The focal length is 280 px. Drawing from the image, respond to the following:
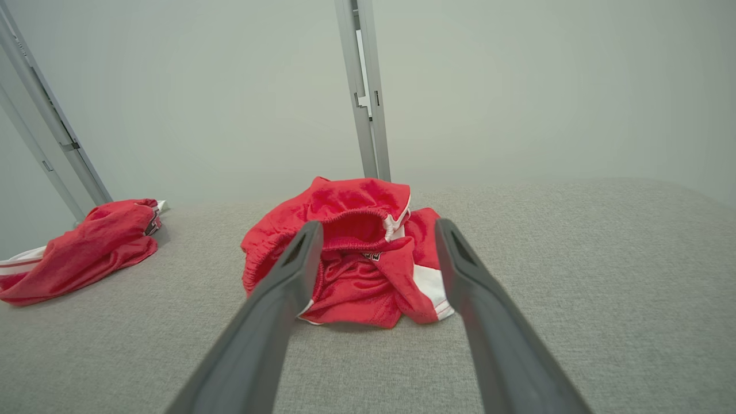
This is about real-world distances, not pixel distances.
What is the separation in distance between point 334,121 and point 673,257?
27.05 inches

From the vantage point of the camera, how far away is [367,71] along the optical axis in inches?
26.95

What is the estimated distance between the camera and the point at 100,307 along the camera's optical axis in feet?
1.042

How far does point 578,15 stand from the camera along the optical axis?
563 mm

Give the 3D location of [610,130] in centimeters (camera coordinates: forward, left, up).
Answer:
(64.7, -55.8, 17.5)

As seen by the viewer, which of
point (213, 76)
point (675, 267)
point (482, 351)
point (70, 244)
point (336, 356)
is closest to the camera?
point (482, 351)

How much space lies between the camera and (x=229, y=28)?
69.5cm

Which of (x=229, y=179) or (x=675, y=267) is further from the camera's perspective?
(x=229, y=179)

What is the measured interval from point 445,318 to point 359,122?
0.607 meters

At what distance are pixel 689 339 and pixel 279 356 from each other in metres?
0.291

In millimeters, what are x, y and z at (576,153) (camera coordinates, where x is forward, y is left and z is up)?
(683, -500, 126)

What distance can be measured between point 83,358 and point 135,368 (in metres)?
0.071

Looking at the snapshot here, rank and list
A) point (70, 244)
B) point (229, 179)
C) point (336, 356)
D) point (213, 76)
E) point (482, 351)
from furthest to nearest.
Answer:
1. point (229, 179)
2. point (213, 76)
3. point (70, 244)
4. point (336, 356)
5. point (482, 351)

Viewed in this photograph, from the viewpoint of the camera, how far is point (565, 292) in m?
0.247

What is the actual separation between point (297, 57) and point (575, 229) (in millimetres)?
686

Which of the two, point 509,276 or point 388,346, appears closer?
point 388,346

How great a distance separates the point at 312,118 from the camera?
0.767 meters

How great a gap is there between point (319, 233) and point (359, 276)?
0.154 meters

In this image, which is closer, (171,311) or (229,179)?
(171,311)

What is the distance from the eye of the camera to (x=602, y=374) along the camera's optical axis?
187mm

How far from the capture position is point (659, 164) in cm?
66.1

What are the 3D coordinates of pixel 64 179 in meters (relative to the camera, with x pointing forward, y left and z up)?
(0.920, 1.042, 0.088)

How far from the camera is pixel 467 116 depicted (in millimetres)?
689
